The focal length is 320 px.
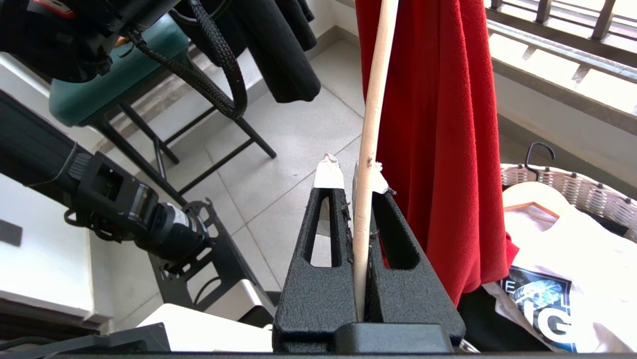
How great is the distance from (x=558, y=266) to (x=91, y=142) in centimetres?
168.9

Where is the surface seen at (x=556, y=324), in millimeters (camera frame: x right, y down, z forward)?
(338, 206, 454)

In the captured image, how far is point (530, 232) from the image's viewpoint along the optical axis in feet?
1.830

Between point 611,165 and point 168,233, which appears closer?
point 168,233

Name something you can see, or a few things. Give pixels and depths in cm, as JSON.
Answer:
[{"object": "wicker basket", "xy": [562, 187], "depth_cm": 58.1}]

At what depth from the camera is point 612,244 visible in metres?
0.480

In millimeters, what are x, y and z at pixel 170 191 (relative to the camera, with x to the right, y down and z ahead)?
(-581, 48, 1259)

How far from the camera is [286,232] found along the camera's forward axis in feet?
3.822

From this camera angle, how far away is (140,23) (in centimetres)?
21.9

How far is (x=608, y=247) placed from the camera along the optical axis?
0.480m

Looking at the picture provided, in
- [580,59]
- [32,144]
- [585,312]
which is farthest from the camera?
[580,59]

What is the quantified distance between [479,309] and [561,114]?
22.48 inches

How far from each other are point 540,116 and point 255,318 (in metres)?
0.870

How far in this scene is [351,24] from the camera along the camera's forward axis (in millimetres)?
1521

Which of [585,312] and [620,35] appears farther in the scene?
[620,35]

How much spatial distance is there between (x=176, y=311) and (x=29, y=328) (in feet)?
3.966

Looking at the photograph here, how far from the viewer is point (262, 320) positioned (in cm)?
49.8

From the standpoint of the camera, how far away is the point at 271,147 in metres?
1.452
